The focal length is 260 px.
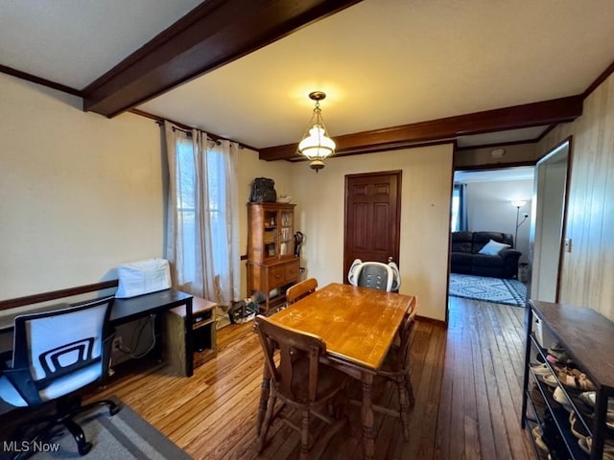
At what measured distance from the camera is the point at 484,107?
232 centimetres

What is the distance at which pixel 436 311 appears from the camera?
3.48m

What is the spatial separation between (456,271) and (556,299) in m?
4.35

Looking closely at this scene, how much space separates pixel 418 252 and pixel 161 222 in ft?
10.6

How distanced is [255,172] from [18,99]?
7.98ft

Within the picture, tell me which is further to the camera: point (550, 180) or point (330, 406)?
point (550, 180)

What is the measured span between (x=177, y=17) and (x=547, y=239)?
4.30 meters

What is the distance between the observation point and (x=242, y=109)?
2434mm

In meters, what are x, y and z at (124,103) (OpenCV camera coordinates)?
(-1.42, -0.98, 1.99)

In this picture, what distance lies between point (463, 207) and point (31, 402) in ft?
28.1

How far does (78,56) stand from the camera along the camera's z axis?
163 centimetres

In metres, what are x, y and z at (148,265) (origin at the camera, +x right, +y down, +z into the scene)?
(-1.49, 0.34, 2.40)

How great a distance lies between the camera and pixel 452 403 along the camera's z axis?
200cm

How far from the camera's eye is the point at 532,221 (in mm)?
3406

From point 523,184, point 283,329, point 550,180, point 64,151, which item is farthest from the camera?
point 523,184

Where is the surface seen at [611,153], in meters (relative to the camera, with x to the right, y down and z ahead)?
(1.95, -0.49, 1.64)

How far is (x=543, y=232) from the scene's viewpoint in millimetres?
3229

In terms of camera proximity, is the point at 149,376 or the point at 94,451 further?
the point at 149,376

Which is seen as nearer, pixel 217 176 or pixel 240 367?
pixel 240 367

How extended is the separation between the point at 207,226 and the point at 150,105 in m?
1.34

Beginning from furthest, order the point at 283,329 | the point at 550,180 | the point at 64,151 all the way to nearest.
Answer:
the point at 550,180
the point at 64,151
the point at 283,329

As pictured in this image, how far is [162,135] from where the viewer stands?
268 cm

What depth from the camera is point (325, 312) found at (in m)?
1.95
